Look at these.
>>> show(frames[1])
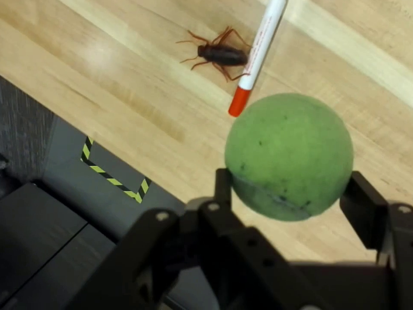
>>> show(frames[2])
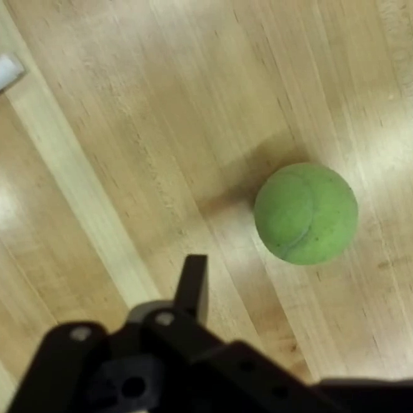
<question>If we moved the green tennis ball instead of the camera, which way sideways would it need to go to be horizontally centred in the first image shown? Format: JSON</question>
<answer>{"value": "left"}</answer>
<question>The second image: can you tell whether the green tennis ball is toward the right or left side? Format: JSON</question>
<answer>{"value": "right"}</answer>
